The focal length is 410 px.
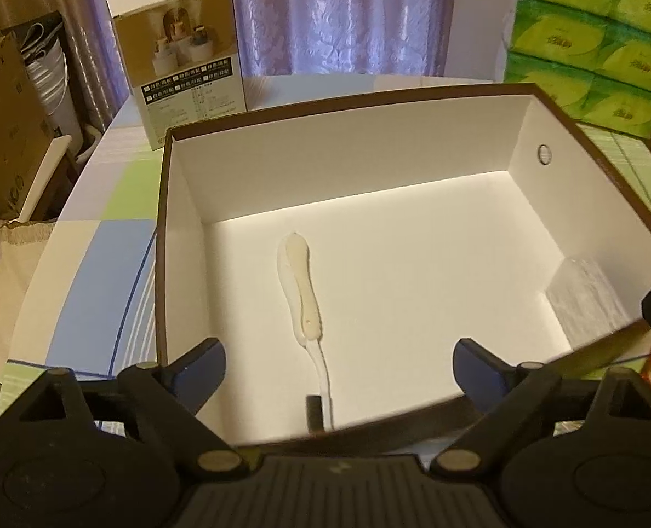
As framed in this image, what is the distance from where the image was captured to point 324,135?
336 mm

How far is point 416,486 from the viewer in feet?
0.182

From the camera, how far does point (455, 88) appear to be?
323mm

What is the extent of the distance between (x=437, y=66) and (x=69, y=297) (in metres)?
1.368

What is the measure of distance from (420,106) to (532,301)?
199 mm

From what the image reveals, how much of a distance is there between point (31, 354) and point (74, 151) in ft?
4.209

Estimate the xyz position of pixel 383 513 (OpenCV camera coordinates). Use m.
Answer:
(0.008, 0.036, 0.050)

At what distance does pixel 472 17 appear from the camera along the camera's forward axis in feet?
3.369

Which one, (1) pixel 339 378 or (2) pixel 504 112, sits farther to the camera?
(2) pixel 504 112

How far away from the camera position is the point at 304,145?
0.339 metres

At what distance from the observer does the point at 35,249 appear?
733 millimetres

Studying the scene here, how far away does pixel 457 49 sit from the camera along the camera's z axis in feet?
3.852

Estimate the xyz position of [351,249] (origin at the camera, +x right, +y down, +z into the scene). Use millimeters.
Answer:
(23, -13, 367)

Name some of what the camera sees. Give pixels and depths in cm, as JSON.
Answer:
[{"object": "cream brush", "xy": [302, 286], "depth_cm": 33.7}, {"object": "box", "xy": [343, 115], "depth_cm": 32.3}]

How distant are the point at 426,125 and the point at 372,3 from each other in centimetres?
109.0

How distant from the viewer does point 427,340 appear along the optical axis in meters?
0.313

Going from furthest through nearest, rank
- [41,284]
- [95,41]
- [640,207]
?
[95,41], [41,284], [640,207]

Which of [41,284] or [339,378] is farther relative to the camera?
[41,284]
